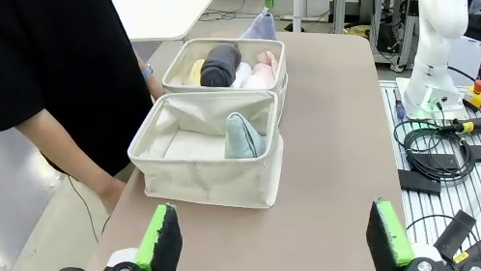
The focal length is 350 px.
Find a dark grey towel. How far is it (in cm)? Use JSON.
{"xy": [218, 74], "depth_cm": 78.5}
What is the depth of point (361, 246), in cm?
60.3
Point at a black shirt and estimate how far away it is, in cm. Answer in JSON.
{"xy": [48, 45], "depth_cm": 60.2}
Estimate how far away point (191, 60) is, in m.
0.98
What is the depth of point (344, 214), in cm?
66.2
